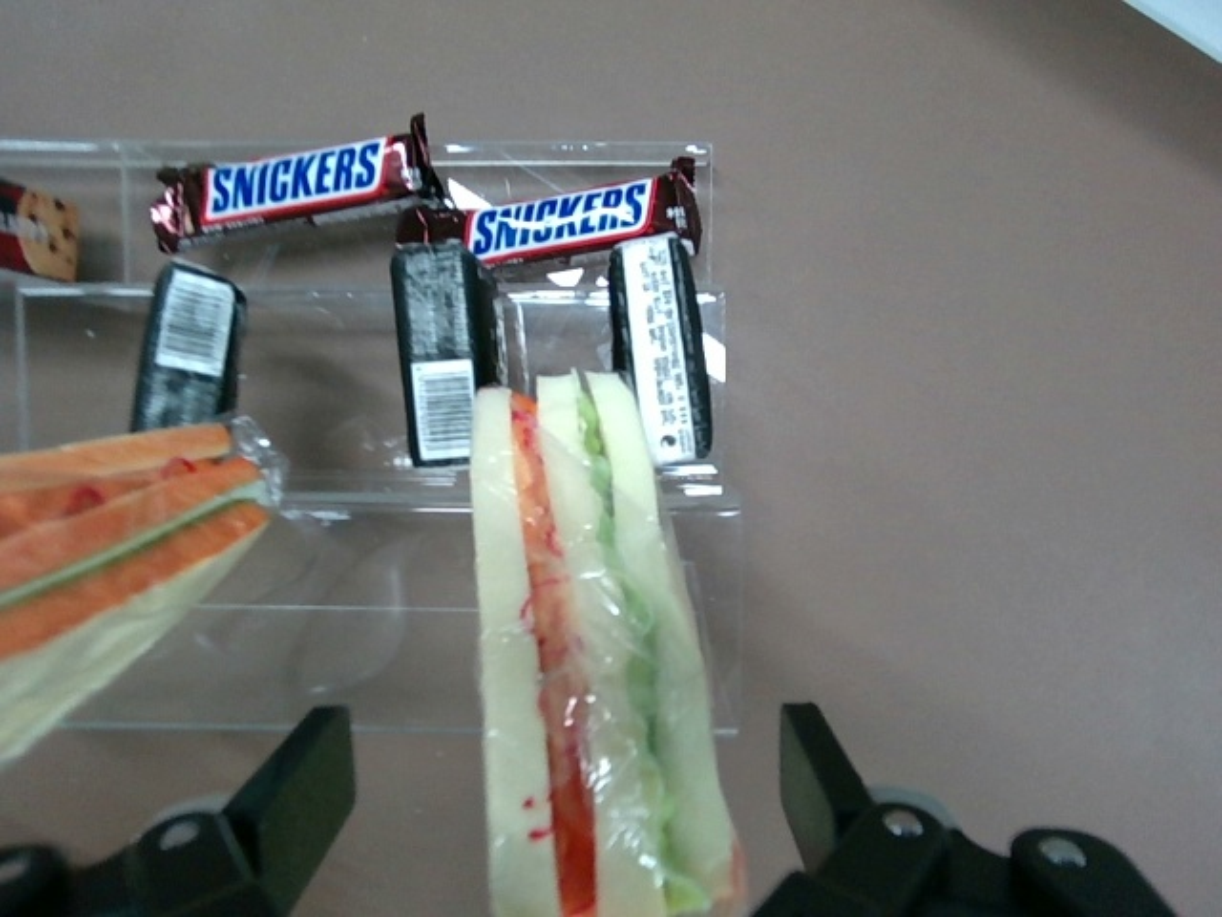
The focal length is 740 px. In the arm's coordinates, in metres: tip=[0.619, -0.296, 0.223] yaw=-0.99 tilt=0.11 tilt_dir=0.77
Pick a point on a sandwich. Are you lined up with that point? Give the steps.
Sandwich: pixel (590, 667)
Going straight down, the gripper lands at: (573, 712)
Error right in the picture ~ 0.004 m
Error up in the picture ~ 0.007 m
Picture right, in the arm's axes = (cos(yaw), sin(yaw)) = (cos(-0.99), sin(-0.99)) = (0.549, -0.836)
Picture up, in the arm's axes = (-sin(yaw), cos(yaw)) = (0.836, 0.549)
Move = error right * picture right + error up * picture up = 0.004 * (0.549, -0.836) + 0.007 * (0.836, 0.549) = (0.008, 0.000) m
New position = tip + move = (0.619, -0.296) + (0.008, 0.000) = (0.627, -0.296) m
Length of the move = sqrt(0.008**2 + 0.000**2) = 0.008 m
Lined up (within 0.02 m)? 0.008 < 0.02, so yes
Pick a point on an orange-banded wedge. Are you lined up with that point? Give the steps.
Orange-banded wedge: pixel (117, 556)
Going straight down, the gripper lands at: (573, 712)
Error right in the picture ~ -0.121 m
Error up in the picture ~ 0.030 m
Picture right, in the arm's axes = (cos(yaw), sin(yaw)) = (cos(-0.99), sin(-0.99)) = (0.549, -0.836)
Picture up, in the arm's axes = (-sin(yaw), cos(yaw)) = (0.836, 0.549)
Move = error right * picture right + error up * picture up = -0.121 * (0.549, -0.836) + 0.030 * (0.836, 0.549) = (-0.041, 0.118) m
New position = tip + move = (0.619, -0.296) + (-0.041, 0.118) = (0.578, -0.178) m
Length of the move = sqrt((-0.041)**2 + 0.118**2) = 0.125 m
Lined up (within 0.02 m)? 0.125 >= 0.02, so no
